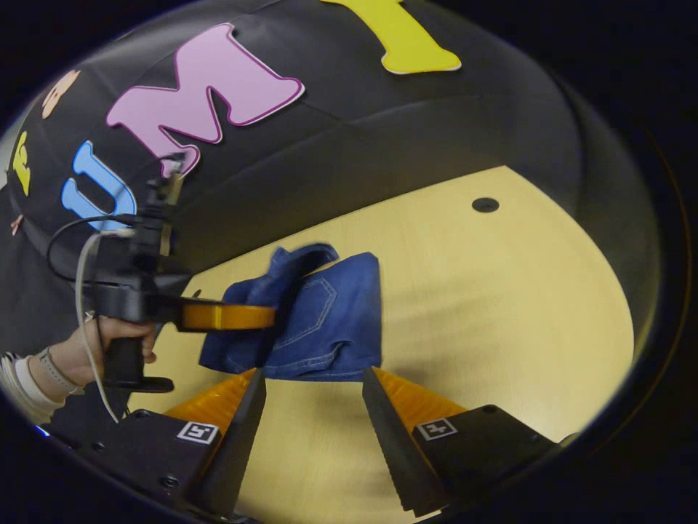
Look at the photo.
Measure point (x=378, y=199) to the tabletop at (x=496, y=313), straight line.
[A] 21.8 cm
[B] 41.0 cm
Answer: [B]
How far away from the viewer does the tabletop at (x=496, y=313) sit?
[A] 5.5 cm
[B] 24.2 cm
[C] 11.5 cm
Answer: [B]
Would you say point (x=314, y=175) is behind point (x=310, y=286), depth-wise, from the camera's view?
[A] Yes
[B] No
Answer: [A]
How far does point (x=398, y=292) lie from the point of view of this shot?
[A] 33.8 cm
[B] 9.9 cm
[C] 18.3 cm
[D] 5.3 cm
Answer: [A]
